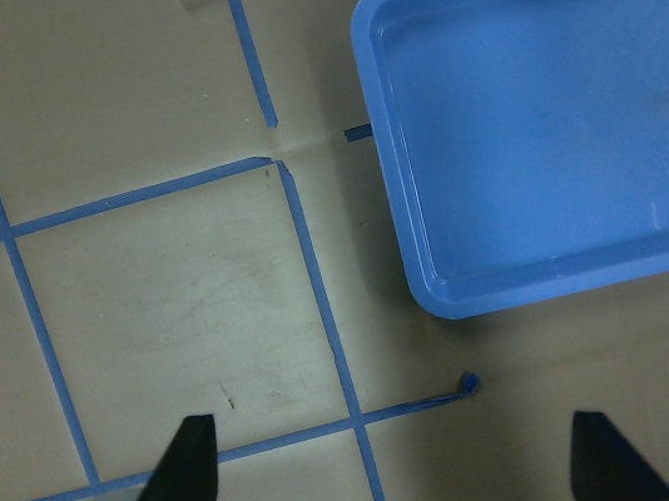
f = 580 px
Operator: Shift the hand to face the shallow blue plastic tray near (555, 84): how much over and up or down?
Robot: right 15.0 centimetres / up 12.4 centimetres
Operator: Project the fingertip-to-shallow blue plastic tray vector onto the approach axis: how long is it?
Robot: about 32.7 centimetres
